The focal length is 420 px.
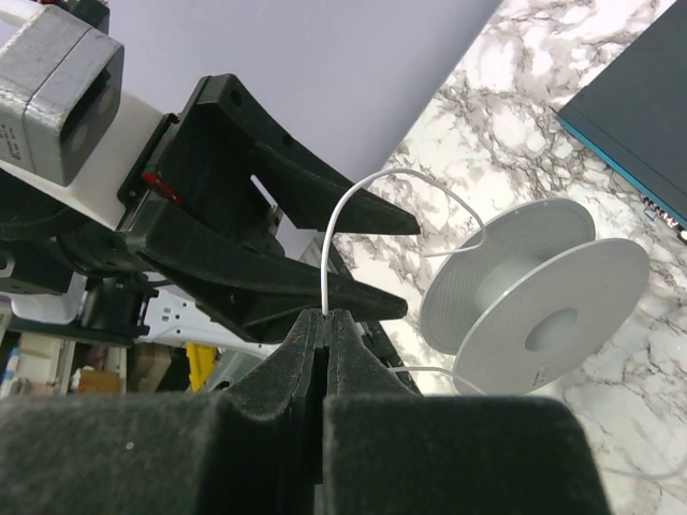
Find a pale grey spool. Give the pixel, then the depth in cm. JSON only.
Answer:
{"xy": [537, 311], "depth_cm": 34.2}

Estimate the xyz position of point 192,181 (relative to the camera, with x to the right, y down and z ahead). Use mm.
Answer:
(-67, -34, 183)

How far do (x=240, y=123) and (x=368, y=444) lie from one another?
0.601 feet

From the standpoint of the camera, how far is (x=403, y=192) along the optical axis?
73.7 cm

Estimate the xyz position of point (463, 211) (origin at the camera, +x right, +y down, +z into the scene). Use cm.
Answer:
(17.3, -7.1, 62.3)

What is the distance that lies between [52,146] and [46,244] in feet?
0.442

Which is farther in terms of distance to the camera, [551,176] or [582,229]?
[551,176]

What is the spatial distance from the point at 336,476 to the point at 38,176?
0.558 ft

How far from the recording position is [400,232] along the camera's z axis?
0.753 feet

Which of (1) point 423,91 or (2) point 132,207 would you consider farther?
(1) point 423,91

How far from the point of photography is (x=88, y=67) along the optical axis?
12.7 centimetres

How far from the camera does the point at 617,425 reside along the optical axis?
40.0 cm

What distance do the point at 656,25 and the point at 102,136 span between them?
54.6cm

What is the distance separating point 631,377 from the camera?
40.4 centimetres

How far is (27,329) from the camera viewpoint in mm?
439

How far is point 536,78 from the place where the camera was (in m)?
0.592

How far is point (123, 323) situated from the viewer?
486 millimetres

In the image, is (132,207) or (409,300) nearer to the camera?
(132,207)
